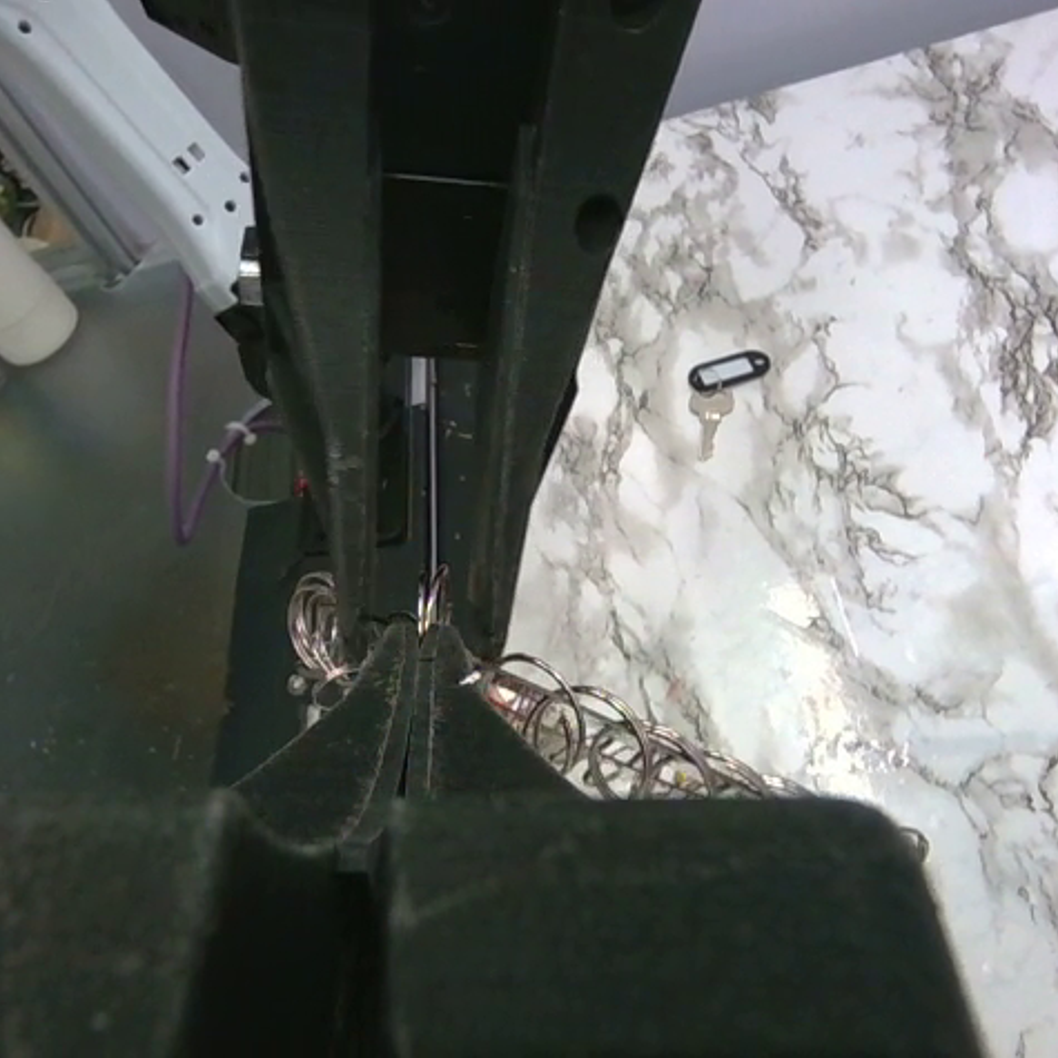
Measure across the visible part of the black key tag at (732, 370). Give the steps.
Actual size ≈ 4.8 cm
Endpoints: (692, 383), (768, 359)
Size in the image = √((768 − 692)² + (383 − 359)²) = 80 px
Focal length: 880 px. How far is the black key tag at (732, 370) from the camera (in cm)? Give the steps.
Depth = focal length × actual size / size in the image = 880 × 4.8 / 80 = 52.8 cm
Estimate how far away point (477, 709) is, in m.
0.103
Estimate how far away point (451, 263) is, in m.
0.180
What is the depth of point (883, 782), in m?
0.381
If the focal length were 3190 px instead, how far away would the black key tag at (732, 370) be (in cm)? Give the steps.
Depth = focal length × actual size / size in the image = 3190 × 4.8 / 80 = 191.4 cm
